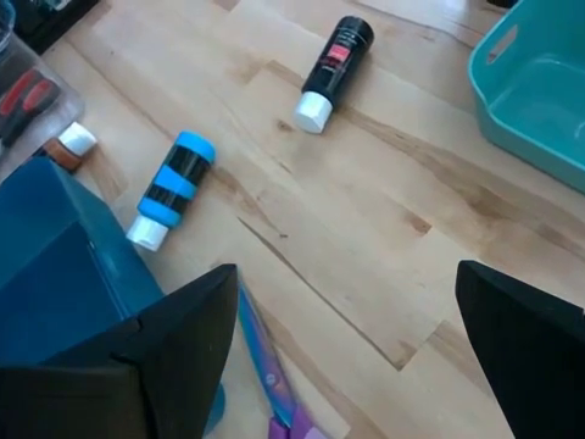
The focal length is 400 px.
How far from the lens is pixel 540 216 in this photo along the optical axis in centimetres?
24.4

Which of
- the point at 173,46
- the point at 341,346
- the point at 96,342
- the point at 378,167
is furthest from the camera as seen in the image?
the point at 173,46

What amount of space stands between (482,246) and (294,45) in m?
0.254

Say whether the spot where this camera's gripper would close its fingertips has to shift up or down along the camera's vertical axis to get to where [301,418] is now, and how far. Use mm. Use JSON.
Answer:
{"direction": "down", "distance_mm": 104}

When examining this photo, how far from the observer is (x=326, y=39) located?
1.201 ft

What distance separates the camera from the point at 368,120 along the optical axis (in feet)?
1.038

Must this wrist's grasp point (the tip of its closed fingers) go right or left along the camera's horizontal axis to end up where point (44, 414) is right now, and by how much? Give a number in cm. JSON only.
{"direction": "left", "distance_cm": 4.3}

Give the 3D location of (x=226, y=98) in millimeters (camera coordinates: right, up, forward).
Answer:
(-62, 115, 381)

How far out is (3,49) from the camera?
0.494m

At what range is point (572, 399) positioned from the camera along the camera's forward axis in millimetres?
64

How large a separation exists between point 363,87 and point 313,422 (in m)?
0.256

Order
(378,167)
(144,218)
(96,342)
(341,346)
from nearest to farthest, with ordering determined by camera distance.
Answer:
(96,342) < (341,346) < (378,167) < (144,218)

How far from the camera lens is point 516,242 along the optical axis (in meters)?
0.243

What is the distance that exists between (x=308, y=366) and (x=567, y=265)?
17.2cm

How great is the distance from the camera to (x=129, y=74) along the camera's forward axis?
0.446 m

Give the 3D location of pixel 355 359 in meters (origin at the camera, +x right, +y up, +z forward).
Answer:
(0.040, -0.089, 0.251)

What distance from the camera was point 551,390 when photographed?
69mm

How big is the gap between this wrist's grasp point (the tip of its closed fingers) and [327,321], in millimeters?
166

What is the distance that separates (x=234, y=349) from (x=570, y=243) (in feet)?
0.756

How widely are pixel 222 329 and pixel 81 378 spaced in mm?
46

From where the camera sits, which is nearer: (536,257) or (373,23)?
(536,257)

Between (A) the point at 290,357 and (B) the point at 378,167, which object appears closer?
(A) the point at 290,357

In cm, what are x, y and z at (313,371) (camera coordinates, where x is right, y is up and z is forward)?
(1.4, -9.8, 25.8)

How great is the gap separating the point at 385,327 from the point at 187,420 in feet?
0.644

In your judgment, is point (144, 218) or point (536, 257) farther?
point (144, 218)

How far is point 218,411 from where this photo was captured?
10.37 inches

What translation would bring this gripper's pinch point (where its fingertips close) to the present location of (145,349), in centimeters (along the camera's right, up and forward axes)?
(-4.1, -0.3, -4.5)
